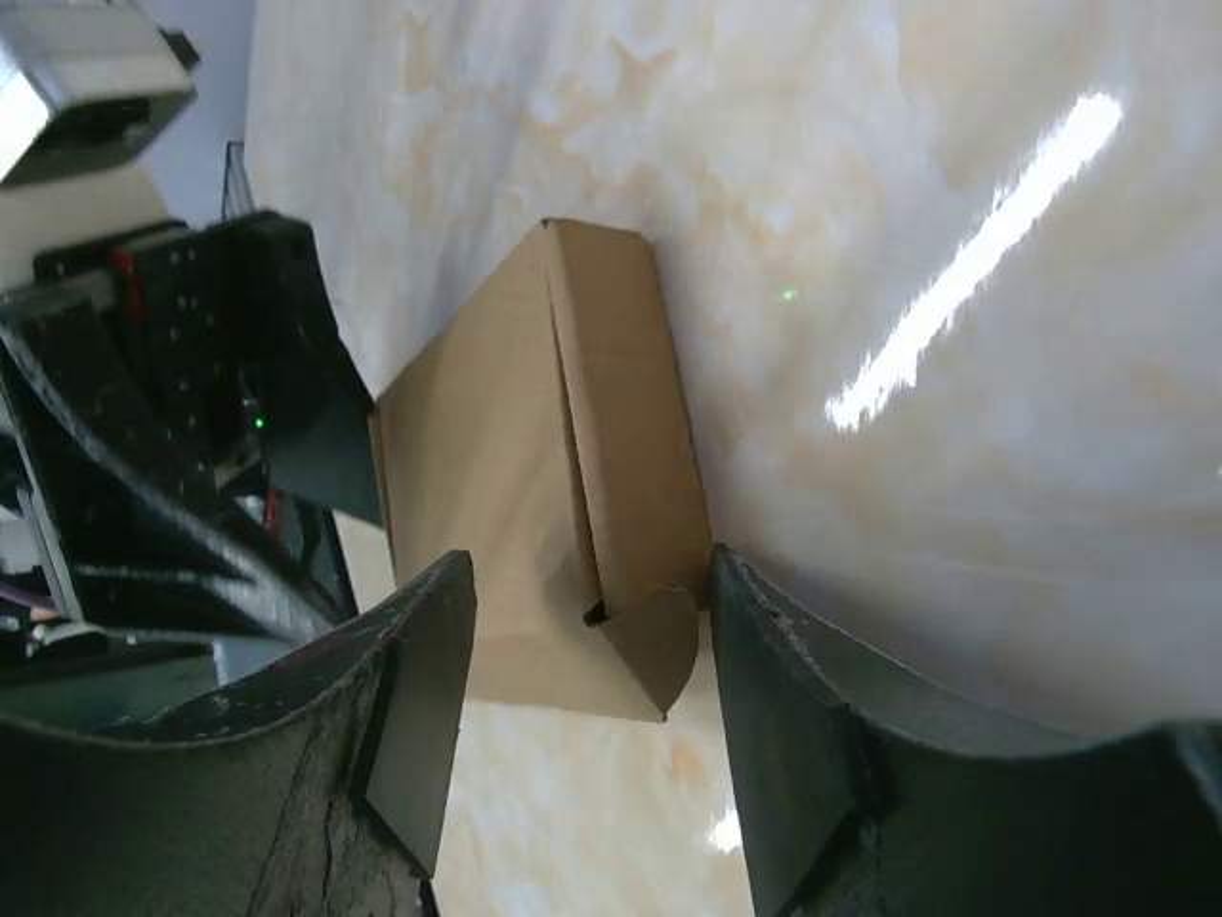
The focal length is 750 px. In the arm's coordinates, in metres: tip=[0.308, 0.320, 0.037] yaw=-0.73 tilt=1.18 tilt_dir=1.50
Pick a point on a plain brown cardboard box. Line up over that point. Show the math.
Plain brown cardboard box: pixel (531, 440)
Where the gripper would land: (592, 566)
Error right in the image ≈ -0.014 m
Error up in the image ≈ 0.025 m
Image right, in the arm's axes = (cos(yaw), sin(yaw)) = (cos(-0.73), sin(-0.73)) = (0.745, -0.667)
Image up, in the arm's axes = (-sin(yaw), cos(yaw)) = (0.667, 0.745)
Move = error right × image right + error up × image up = -0.014 × (0.745, -0.667) + 0.025 × (0.667, 0.745) = (0.006, 0.028) m
Target = tip + move = (0.308, 0.320) + (0.006, 0.028) = (0.314, 0.348) m
Distance to move = √(0.006² + 0.028²) = 0.029 m
Already lined up (within 0.02 m)? 0.029 ≥ 0.02, so no
